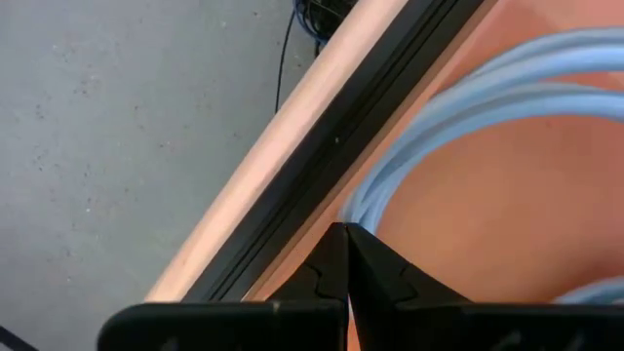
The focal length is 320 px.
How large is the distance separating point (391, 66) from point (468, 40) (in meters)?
0.04

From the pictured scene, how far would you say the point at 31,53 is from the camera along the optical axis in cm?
89.6

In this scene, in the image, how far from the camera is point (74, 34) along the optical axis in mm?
877

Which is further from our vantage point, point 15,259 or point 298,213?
point 15,259

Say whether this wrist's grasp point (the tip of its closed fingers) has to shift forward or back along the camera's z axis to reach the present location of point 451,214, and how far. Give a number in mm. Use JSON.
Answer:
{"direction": "forward", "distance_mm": 26}

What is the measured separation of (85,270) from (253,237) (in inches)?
47.48

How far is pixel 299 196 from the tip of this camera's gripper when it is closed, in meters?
0.02

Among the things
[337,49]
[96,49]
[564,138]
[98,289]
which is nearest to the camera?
[337,49]

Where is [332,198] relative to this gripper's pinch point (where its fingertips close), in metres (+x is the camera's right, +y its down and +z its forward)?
(-0.003, -0.011, 0.011)

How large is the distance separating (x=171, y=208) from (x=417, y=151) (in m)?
0.97

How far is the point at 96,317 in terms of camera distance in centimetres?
106.7

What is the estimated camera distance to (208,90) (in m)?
0.87

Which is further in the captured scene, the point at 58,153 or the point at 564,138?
the point at 58,153

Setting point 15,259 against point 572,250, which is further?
point 15,259

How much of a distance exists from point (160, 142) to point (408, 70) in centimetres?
94.3

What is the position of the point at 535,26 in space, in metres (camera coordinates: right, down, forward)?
(0.083, -0.057, 0.116)

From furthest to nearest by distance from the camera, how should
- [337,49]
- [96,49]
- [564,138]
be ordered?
[96,49], [564,138], [337,49]

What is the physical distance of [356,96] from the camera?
0.337 ft

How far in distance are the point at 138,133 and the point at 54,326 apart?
0.78 m

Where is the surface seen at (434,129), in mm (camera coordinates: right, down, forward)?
(45, -18, 118)

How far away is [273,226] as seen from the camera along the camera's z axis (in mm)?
117

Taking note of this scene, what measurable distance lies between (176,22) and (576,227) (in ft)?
3.18

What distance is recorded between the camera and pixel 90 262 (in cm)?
102.3

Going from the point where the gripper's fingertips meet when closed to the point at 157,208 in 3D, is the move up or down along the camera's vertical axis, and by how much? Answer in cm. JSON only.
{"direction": "down", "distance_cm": 7.2}

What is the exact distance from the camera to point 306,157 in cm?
10.8

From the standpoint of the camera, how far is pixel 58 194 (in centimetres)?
98.1

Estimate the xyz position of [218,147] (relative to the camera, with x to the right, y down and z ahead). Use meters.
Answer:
(-0.274, -0.088, 0.904)
